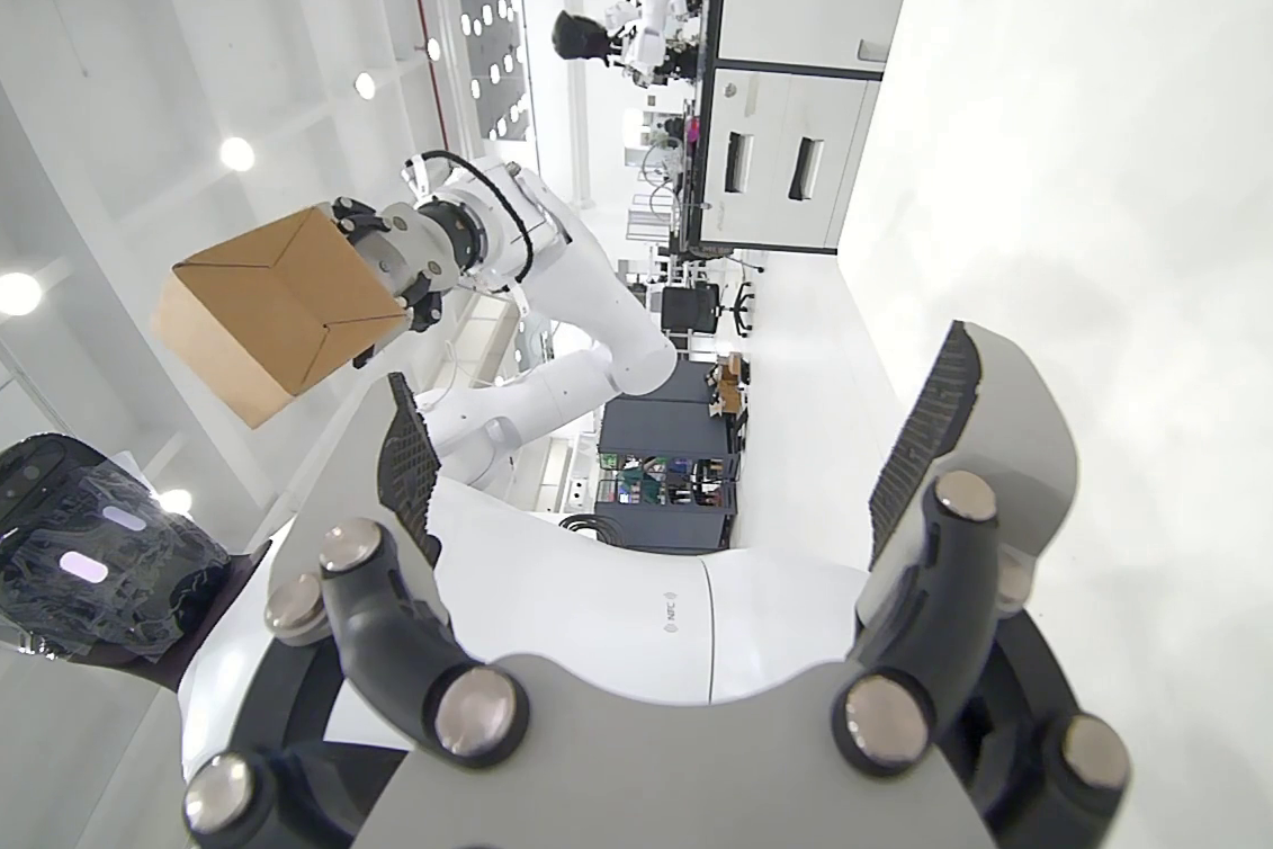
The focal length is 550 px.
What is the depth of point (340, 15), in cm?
459.1
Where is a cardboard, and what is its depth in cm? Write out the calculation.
Pixel: (267, 311)
Endpoints: (224, 242), (320, 380)
Size in pixels = √((320 − 224)² + (380 − 242)²) = 168 px
Physical size ≈ 8.2 cm
Depth = focal length × physical size ÷ size in pixels = 550 × 8.2 ÷ 168 = 26.8 cm
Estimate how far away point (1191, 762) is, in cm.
23.1
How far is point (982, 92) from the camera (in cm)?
45.8
